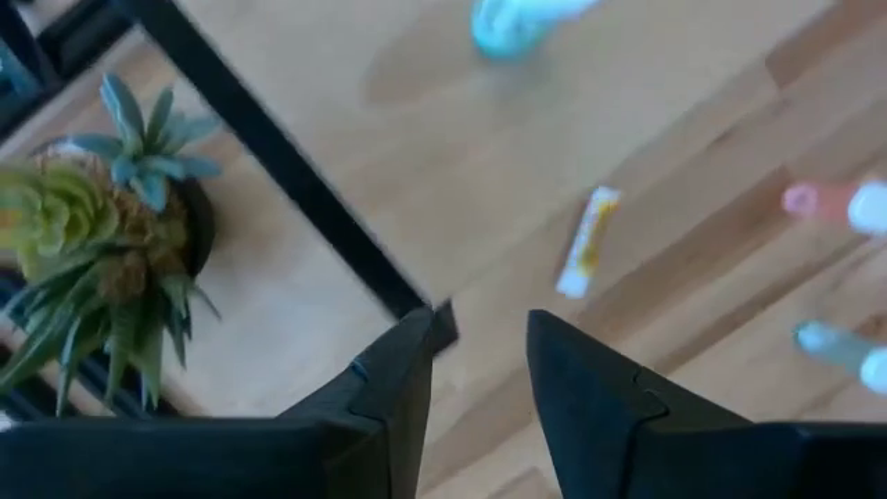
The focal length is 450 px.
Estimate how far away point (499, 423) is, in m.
0.34
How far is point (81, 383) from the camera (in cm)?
30.0
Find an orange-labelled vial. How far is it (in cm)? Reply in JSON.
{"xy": [588, 243], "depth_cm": 31.0}
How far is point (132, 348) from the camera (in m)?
0.22
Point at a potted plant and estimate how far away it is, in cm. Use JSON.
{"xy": [97, 243], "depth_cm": 20.7}
